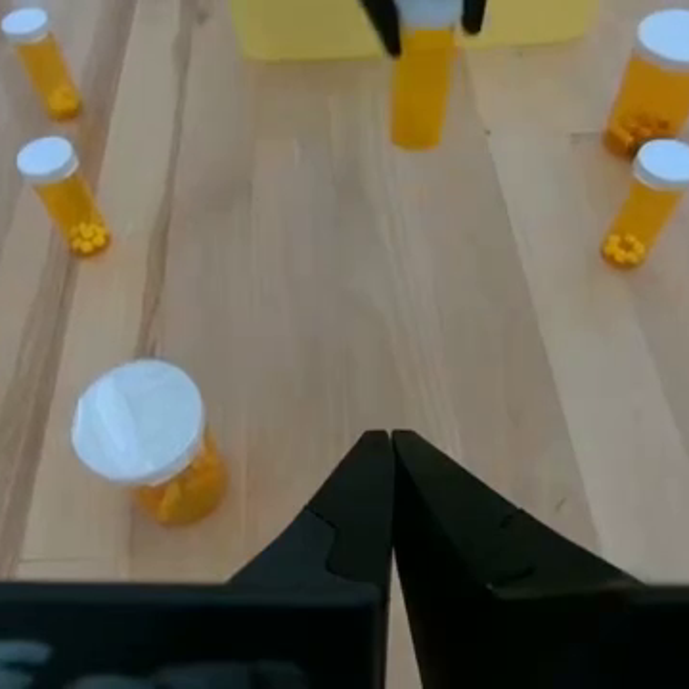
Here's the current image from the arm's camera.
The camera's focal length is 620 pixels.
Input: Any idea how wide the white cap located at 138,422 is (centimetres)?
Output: 4.5 centimetres wide.
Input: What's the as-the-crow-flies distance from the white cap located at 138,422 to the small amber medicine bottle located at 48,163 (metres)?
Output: roughly 0.152 metres
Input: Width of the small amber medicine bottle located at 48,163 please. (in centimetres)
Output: The small amber medicine bottle located at 48,163: about 2.4 centimetres.
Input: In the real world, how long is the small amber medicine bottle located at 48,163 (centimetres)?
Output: 6.3 centimetres end to end.
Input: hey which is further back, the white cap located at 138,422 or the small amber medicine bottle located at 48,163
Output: Farther: the small amber medicine bottle
